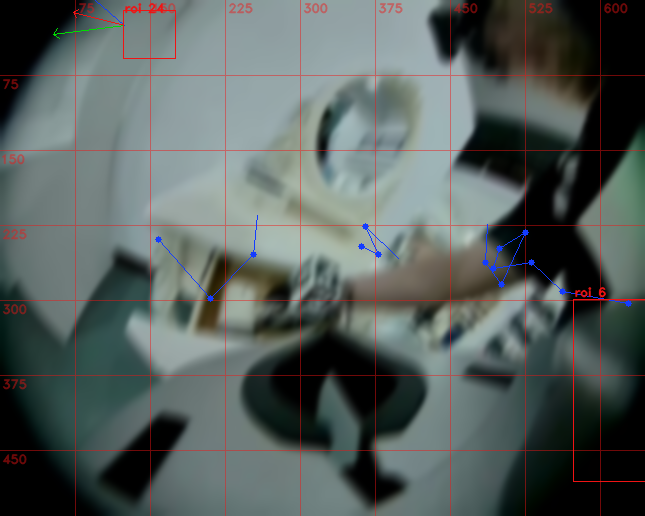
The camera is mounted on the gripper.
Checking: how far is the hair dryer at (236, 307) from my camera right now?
25.2 centimeters.
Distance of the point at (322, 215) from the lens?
65.5 centimeters.
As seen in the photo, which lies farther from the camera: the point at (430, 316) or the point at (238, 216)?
The point at (430, 316).
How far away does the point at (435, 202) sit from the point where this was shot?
364.3 centimeters.
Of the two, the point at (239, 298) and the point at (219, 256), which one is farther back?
The point at (219, 256).
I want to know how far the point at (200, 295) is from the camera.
20.9 centimeters.
